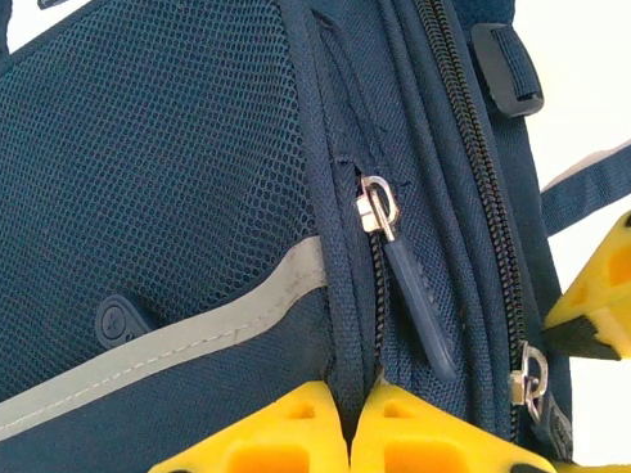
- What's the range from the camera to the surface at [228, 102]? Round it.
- Approx. 0.13 meters.
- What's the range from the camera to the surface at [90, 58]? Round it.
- Approx. 0.15 meters.
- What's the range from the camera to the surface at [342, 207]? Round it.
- Approx. 0.10 meters.
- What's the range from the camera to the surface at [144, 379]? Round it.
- Approx. 0.13 meters.
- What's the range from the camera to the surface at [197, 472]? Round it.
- Approx. 0.07 meters.
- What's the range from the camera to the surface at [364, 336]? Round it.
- Approx. 0.10 meters.
